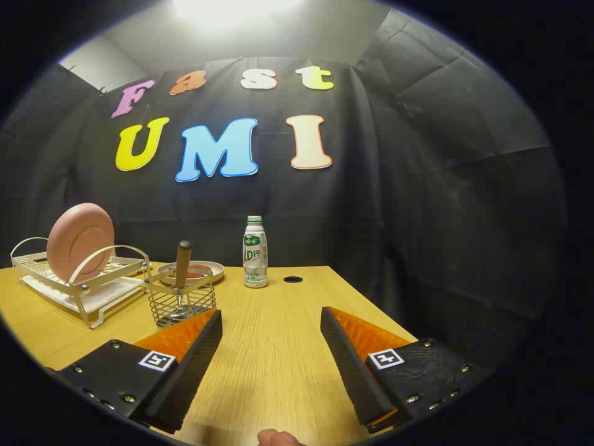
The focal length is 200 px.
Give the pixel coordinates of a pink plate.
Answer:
(80, 241)

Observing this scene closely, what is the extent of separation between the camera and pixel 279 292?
427 mm

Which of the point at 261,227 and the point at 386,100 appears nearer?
the point at 261,227

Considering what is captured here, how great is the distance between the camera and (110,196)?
640 mm

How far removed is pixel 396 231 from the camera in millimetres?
682

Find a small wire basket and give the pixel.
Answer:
(180, 302)

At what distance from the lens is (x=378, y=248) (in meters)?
0.768

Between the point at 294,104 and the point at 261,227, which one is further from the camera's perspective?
the point at 294,104

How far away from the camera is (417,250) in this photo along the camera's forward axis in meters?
0.567

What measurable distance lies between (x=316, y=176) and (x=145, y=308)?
712 mm

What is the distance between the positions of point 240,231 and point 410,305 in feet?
2.209

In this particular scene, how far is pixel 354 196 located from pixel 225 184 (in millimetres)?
495

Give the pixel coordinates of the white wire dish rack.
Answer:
(77,288)

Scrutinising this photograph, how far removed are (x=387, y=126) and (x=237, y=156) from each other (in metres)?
0.632

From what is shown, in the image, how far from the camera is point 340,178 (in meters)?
0.759

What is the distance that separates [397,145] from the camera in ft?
2.149

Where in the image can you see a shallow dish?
[200, 271]

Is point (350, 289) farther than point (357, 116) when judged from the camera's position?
No

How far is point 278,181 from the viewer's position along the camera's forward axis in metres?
0.731

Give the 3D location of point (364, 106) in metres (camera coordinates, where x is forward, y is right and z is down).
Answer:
(0.782, 0.343, -0.642)

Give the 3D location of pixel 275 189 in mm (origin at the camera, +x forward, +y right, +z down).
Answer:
(728, -76, -139)

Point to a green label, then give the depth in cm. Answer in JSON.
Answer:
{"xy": [255, 253], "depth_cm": 46.2}
